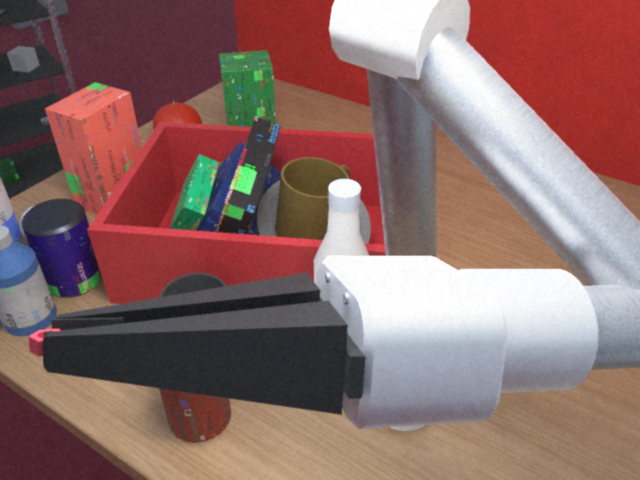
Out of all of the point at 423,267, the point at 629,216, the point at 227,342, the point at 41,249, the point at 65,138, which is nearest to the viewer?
the point at 227,342

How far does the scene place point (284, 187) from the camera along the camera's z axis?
28.98 inches

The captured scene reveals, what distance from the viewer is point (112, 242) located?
2.358ft

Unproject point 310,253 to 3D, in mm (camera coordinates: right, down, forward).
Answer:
(-11, 15, 692)

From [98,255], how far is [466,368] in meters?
0.586

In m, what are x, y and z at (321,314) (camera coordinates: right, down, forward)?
(0.001, 0.031, 0.252)

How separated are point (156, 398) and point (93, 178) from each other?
0.365 meters

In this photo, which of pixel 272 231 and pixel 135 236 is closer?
pixel 135 236

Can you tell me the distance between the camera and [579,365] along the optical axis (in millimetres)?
281

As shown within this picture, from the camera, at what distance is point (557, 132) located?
1.017 m

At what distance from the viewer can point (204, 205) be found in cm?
76.4

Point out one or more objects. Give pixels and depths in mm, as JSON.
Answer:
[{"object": "box", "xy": [95, 141], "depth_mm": 853}, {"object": "mug", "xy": [302, 207], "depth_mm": 732}]

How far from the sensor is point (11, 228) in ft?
2.845

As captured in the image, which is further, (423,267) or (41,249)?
(41,249)

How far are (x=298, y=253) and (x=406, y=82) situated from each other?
36.9 cm

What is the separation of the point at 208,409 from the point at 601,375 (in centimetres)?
43.8

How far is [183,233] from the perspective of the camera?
2.313ft

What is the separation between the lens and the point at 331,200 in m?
0.578
